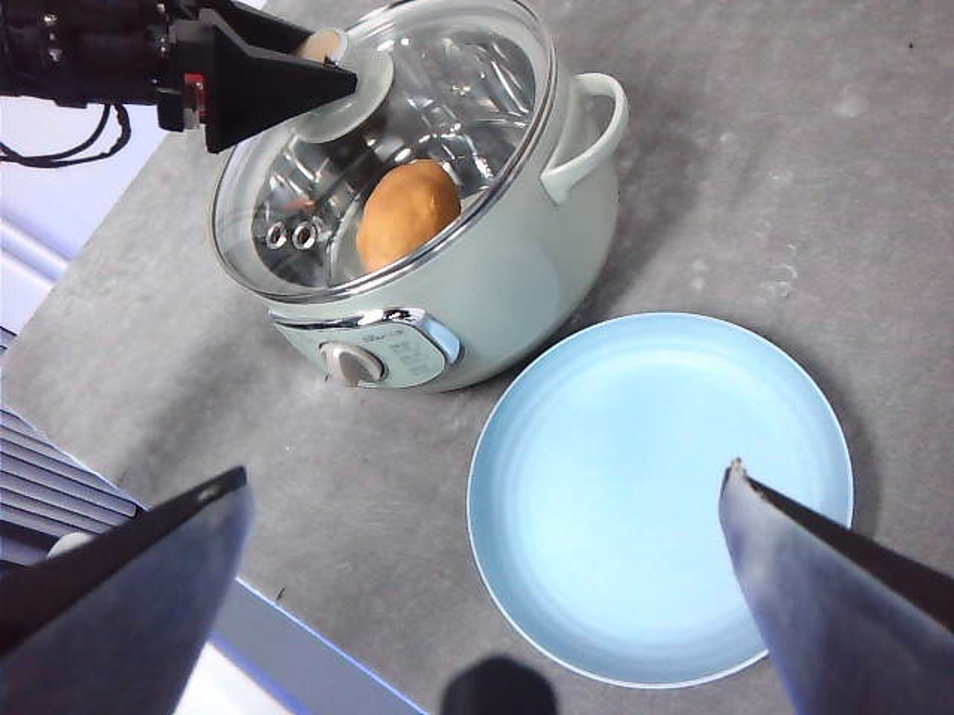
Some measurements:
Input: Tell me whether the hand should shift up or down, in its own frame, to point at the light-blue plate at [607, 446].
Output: down
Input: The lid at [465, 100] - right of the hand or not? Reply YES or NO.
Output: NO
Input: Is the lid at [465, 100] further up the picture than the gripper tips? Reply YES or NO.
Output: YES
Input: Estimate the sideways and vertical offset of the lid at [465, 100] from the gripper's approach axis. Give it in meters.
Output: 0.015 to the left, then 0.069 up
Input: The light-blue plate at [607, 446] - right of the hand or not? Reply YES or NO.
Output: YES
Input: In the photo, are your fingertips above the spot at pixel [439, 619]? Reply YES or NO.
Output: YES
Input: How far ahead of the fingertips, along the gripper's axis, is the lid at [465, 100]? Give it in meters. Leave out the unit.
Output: 0.379
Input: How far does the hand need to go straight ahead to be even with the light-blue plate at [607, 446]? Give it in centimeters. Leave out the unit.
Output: 22.9
